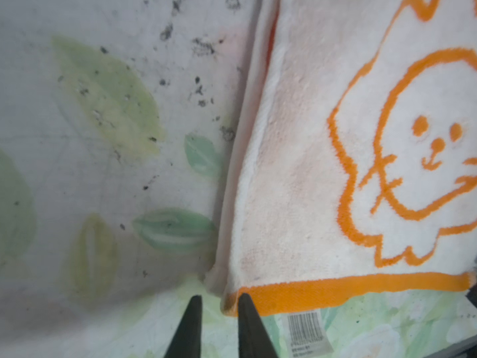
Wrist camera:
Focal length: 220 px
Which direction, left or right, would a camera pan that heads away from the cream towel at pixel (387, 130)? left
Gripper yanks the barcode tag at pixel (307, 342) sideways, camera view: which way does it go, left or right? left
